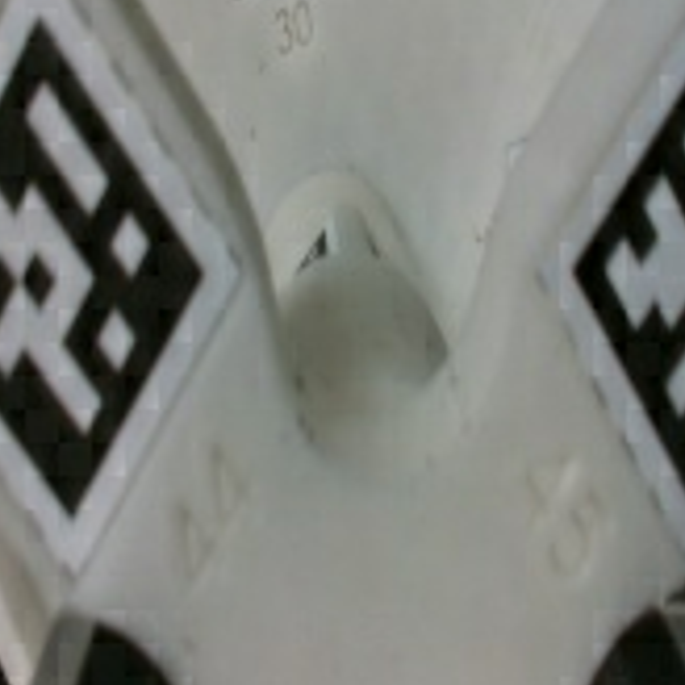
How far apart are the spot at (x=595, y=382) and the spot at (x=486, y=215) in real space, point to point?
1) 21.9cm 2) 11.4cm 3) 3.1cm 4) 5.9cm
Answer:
2
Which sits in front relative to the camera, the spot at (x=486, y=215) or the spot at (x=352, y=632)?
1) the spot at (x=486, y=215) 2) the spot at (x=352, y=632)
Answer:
2
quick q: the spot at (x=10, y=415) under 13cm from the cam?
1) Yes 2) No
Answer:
1
